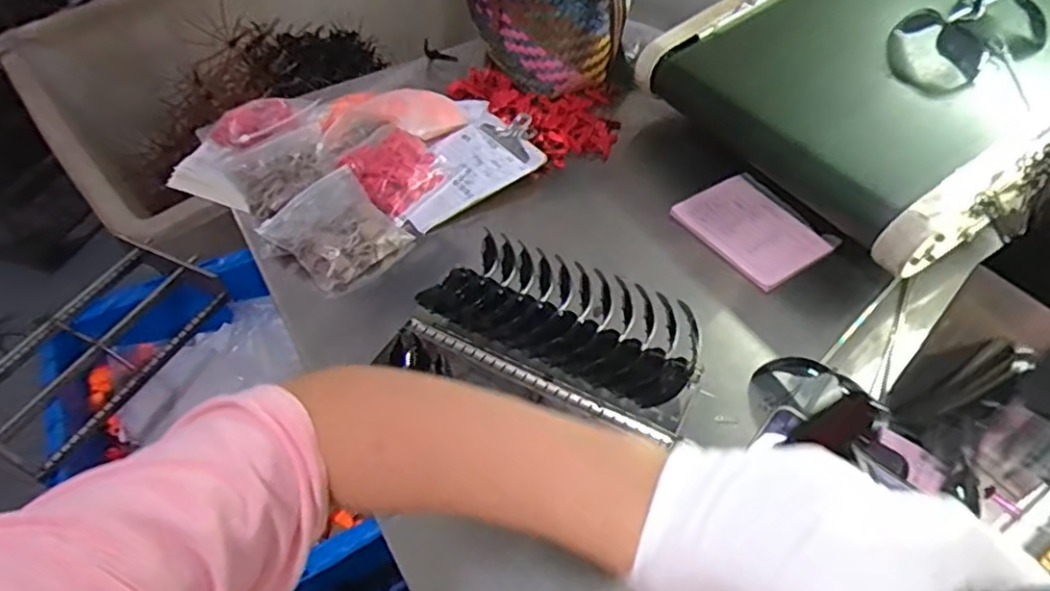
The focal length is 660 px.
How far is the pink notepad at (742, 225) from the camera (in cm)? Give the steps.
Edges: (670, 210), (836, 245)
Real size ≈ 22.5 cm
Size in pixels = sqrt((836 - 670)^2 + (245 - 210)^2) = 170 px
Depth = focal length * real size / size in pixels = 660 * 22.5 / 170 = 87.4 cm
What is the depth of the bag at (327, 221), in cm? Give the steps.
Edges: (265, 251), (356, 178)
Real size ≈ 15.1 cm
Size in pixels = sqrt((356 - 265)^2 + (251 - 178)^2) = 117 px
Depth = focal length * real size / size in pixels = 660 * 15.1 / 117 = 85.2 cm
